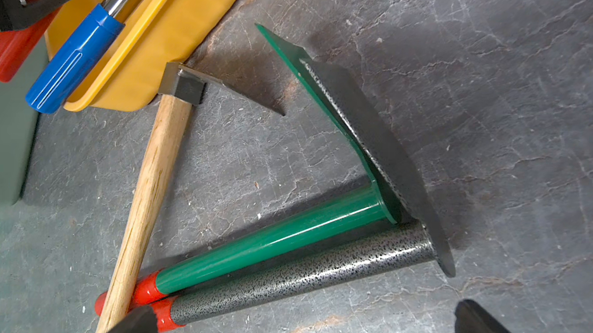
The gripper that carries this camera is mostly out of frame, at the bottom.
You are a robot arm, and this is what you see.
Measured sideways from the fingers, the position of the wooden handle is 4.9 inches left.
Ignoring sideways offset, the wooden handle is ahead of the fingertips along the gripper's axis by 8.0 inches.
